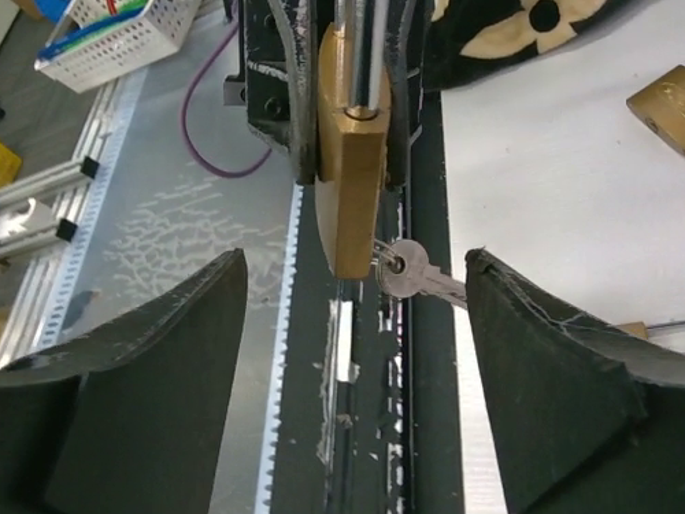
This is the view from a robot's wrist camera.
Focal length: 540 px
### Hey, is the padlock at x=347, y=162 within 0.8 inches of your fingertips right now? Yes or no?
no

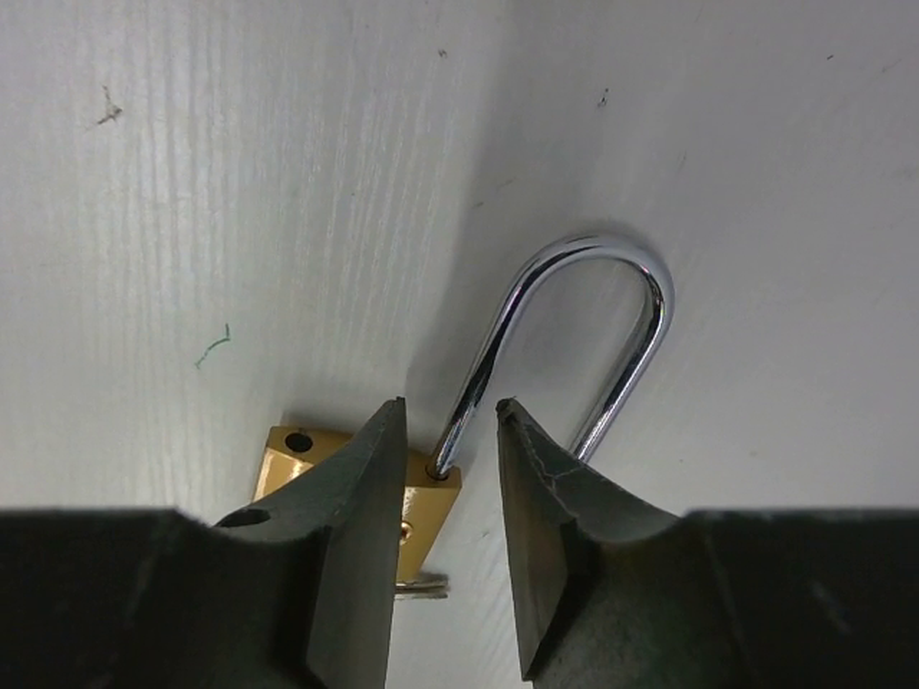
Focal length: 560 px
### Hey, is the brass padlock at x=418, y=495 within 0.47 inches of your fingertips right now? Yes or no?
no

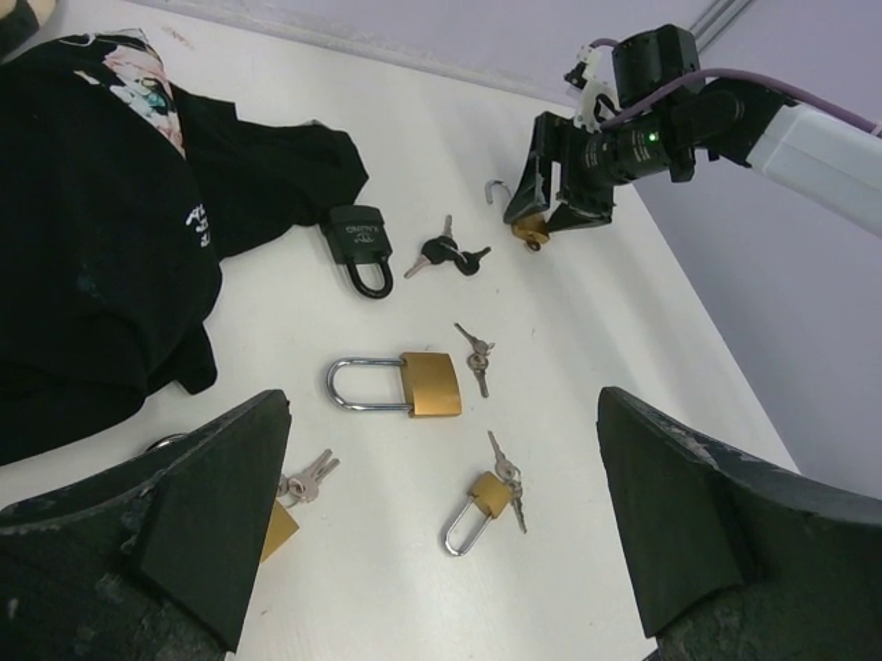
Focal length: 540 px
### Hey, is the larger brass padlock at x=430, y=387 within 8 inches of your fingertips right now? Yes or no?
no

